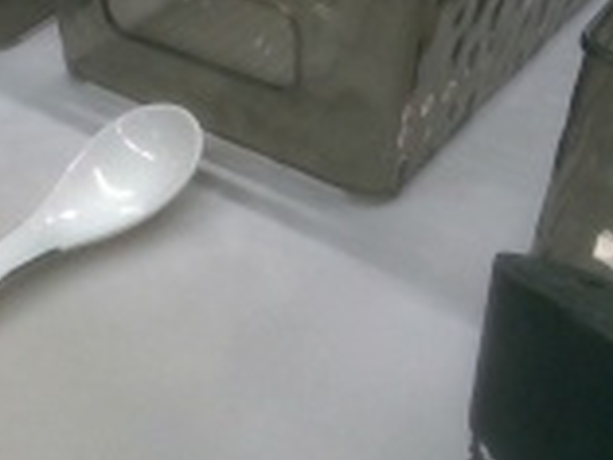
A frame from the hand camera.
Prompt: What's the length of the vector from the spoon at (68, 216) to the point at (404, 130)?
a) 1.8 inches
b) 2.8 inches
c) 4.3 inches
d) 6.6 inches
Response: c

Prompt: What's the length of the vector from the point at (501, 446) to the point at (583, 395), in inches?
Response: 0.6 inches

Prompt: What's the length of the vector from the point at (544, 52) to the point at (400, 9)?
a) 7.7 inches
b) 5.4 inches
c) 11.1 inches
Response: b

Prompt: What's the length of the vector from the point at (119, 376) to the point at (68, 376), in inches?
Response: 0.6 inches

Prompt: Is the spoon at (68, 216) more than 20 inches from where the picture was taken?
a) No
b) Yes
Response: a

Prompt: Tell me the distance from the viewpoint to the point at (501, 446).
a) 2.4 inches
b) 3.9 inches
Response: b

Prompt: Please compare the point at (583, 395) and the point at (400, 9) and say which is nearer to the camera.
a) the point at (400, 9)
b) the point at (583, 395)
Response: b

